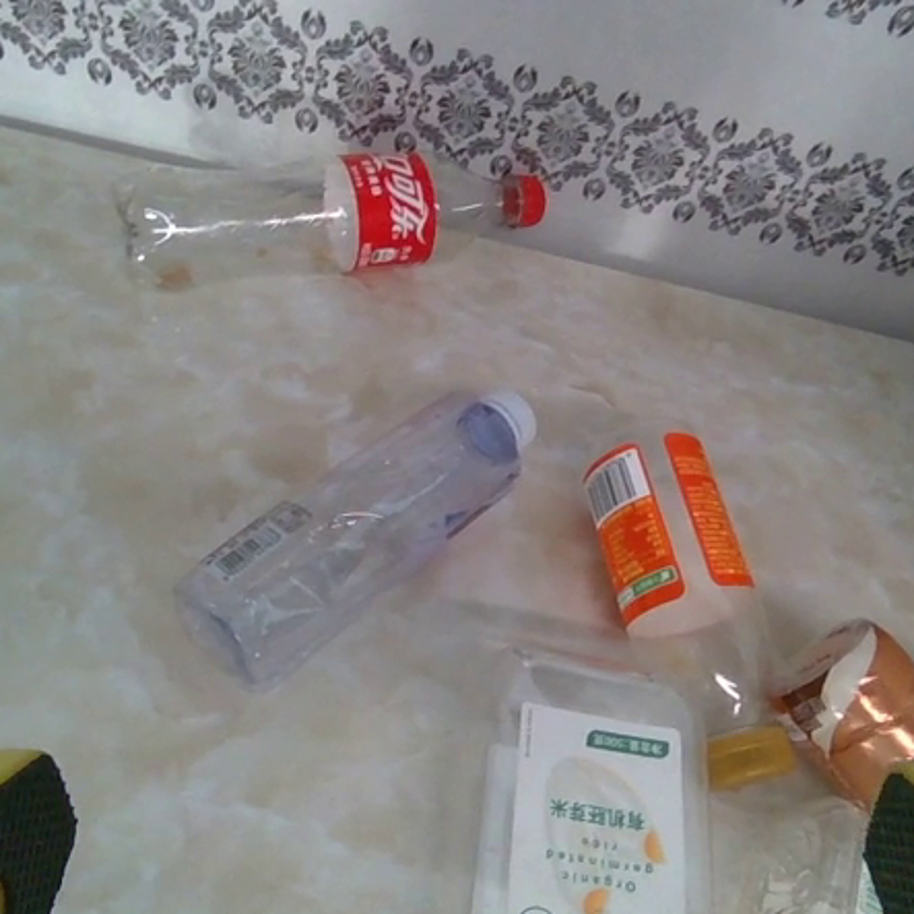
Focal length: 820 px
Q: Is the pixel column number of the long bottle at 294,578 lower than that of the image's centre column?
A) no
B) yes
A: B
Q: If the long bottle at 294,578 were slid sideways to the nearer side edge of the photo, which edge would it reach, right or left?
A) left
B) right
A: A
